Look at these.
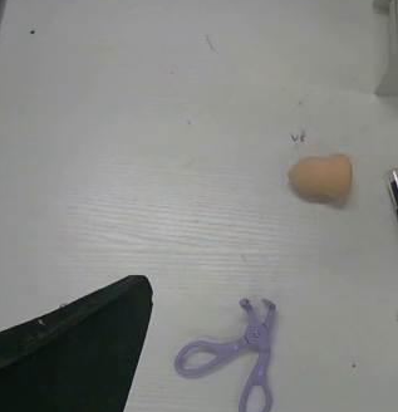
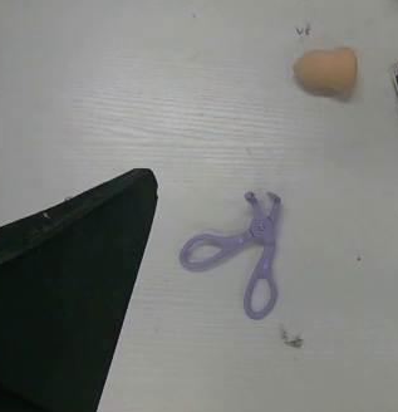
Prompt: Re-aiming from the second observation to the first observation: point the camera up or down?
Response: Up

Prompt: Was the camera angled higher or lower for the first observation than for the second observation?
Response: Higher

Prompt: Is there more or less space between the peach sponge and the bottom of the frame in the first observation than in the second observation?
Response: Less

